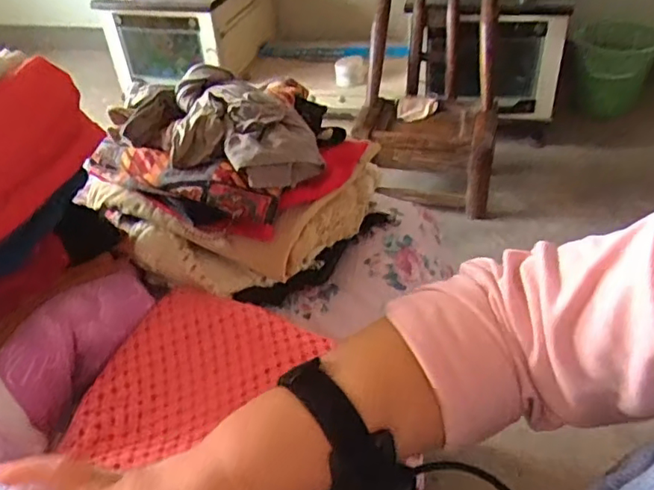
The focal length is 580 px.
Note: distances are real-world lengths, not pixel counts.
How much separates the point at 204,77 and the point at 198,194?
0.158 metres

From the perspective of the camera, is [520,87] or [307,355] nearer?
[307,355]

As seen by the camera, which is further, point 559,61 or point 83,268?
point 559,61

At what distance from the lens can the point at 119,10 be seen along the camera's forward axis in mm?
1852

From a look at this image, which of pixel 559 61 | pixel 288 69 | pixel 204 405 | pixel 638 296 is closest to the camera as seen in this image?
pixel 638 296

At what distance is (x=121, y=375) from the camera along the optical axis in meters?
0.498

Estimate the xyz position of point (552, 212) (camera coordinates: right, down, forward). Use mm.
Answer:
(526, -76, 1366)

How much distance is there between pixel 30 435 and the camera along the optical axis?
0.460 m

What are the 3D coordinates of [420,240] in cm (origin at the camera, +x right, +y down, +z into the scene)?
(10.9, -0.6, 68.0)

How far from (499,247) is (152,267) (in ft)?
3.115

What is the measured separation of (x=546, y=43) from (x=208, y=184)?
1.344 metres

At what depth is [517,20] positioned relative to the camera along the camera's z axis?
149.6 cm

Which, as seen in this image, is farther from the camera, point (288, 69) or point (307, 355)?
point (288, 69)

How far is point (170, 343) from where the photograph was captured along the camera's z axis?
52.3cm

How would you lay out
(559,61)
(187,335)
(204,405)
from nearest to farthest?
(204,405), (187,335), (559,61)

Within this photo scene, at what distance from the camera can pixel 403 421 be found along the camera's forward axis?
0.998ft

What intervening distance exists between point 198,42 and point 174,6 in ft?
0.457

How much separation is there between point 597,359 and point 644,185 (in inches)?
52.28

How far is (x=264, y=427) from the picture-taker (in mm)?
295

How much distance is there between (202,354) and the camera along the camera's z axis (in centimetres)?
51.0

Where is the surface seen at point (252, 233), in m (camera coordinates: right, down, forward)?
(-0.068, -0.011, 0.532)

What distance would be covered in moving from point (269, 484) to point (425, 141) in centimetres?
124.3

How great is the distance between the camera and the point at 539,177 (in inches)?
63.17
